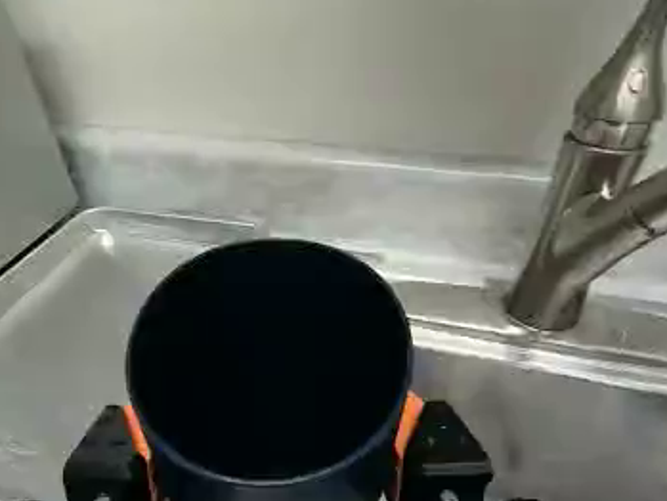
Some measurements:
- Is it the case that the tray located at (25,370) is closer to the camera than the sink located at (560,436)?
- yep
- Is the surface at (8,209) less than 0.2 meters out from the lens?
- nope
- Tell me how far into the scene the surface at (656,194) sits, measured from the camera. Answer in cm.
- 25.6 centimeters
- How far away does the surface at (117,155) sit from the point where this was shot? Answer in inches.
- 19.2 inches
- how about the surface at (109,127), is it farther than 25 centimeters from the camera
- yep
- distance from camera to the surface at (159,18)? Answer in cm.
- 42.7 centimeters
